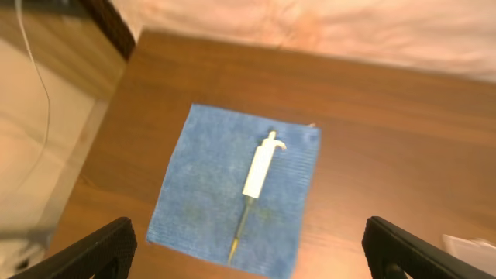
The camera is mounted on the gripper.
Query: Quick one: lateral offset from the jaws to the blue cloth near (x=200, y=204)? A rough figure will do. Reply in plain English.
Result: Maybe 10 centimeters left.
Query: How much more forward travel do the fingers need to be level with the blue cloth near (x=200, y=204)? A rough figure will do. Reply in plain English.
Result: That'd be 31 centimeters.
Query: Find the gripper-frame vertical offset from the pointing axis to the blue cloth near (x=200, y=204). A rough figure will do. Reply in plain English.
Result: Go 26 centimeters down.
